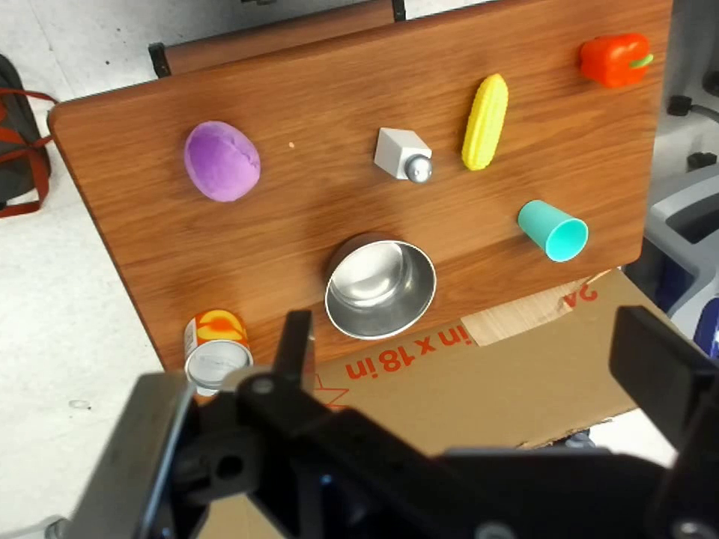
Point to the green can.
I don't see any green can in this image.

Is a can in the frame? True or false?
true

